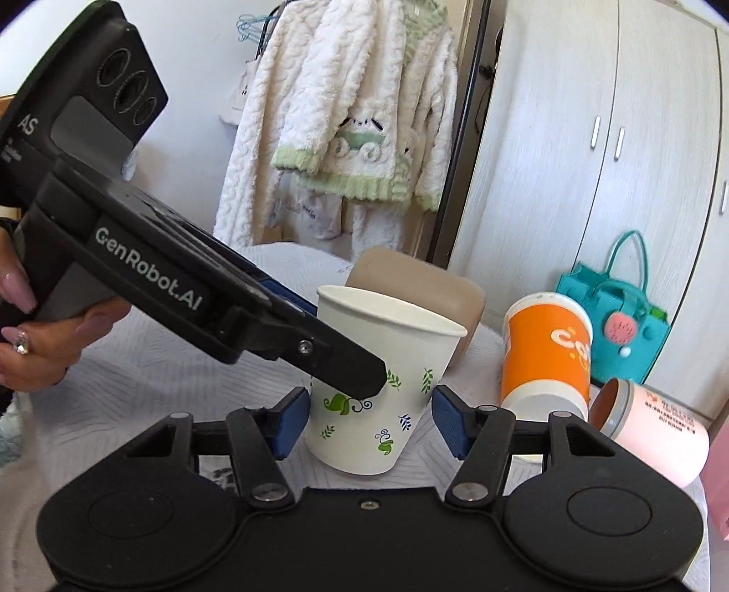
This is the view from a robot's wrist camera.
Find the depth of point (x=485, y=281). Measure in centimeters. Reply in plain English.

Point (x=485, y=281) sits 93.7cm from the camera.

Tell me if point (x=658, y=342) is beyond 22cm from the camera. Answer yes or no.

yes

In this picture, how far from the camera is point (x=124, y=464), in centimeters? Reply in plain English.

Measured from the camera, point (x=124, y=464) is 5.4cm away.

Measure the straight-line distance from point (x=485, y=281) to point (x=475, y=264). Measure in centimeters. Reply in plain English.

Point (x=475, y=264) lies at a distance from point (x=485, y=281) of about 5.7cm.

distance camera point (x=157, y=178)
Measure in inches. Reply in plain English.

Point (x=157, y=178) appears at a camera distance of 41.5in.

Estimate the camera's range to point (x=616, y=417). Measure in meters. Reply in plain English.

Measured from the camera, point (x=616, y=417) is 0.178m away.

